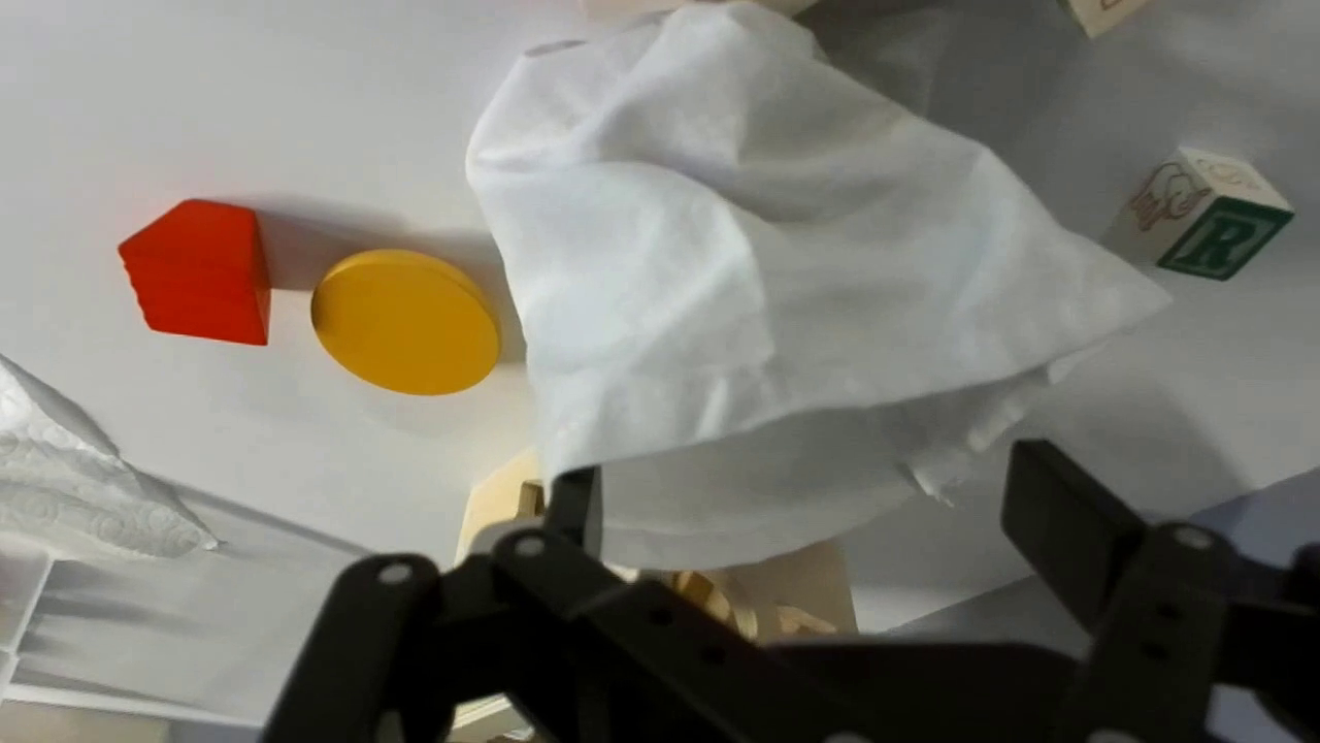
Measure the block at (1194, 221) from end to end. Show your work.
Real size ~ 4.6 cm
Endpoints: (1152, 264), (1250, 166)
Apparent size = sqrt((1250 - 1152)**2 + (264 - 166)**2) = 139 px
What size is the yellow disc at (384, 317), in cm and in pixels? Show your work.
Real size ~ 7.0 cm
Endpoints: (311, 301), (499, 342)
Apparent size = sqrt((499 - 311)**2 + (342 - 301)**2) = 192 px
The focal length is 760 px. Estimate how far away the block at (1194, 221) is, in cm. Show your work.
Distance from the camera = focal length * real size / apparent size = 760 * 4.6 / 139 = 25.2 cm
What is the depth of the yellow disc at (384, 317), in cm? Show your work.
Distance from the camera = focal length * real size / apparent size = 760 * 7.0 / 192 = 27.7 cm
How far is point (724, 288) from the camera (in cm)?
15.6
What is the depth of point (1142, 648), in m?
0.085
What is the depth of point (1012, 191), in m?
0.183
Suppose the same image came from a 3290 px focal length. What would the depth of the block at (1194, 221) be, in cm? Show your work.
Distance from the camera = focal length * real size / apparent size = 3290 * 4.6 / 139 = 108.9 cm
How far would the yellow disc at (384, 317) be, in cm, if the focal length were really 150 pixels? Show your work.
Distance from the camera = focal length * real size / apparent size = 150 * 7.0 / 192 = 5.5 cm
